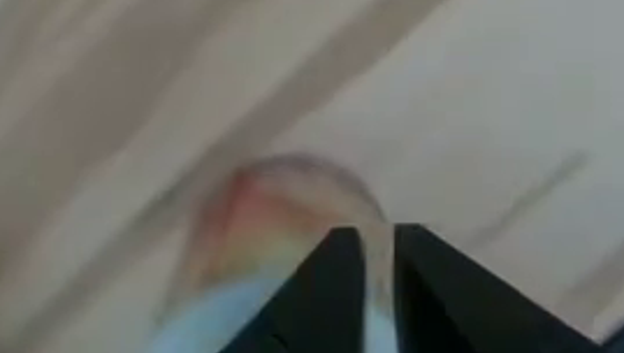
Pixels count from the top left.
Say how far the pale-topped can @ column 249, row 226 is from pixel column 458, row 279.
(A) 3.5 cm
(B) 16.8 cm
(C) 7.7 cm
B
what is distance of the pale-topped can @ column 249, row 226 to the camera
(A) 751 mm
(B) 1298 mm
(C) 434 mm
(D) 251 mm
D
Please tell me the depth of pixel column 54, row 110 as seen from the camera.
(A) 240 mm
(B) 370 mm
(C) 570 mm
A
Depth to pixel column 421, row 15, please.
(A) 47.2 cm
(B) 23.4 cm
B
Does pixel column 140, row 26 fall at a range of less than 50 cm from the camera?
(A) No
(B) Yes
B
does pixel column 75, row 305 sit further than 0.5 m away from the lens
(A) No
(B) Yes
A
